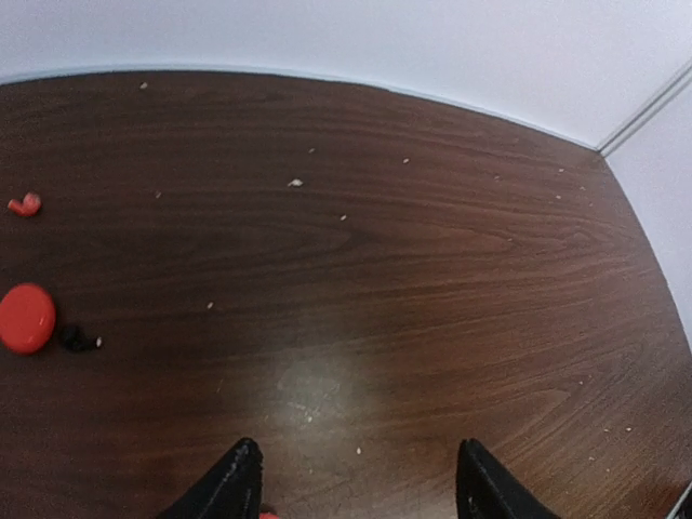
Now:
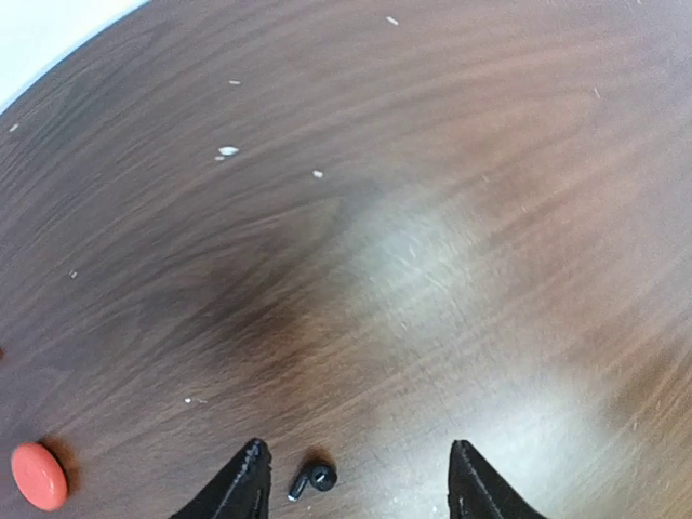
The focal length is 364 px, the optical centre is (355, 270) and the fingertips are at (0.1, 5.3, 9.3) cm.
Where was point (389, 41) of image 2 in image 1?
[401, 170]
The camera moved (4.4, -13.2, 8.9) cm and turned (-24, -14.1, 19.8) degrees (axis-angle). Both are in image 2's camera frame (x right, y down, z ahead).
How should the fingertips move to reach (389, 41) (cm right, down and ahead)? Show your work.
Match in image 1: (401, 170)
Lens distortion: too large to triangulate
Depth by eye ≈ 20.3 cm
Right of the camera ≈ 2.2 cm
Down from the camera ≈ -14.8 cm
Offset = (right, down, depth) - fingertips = (2.2, -14.8, 20.3) - (0.1, 5.3, 9.3) = (2.1, -20.1, 11.0) cm
Between the fingers? no
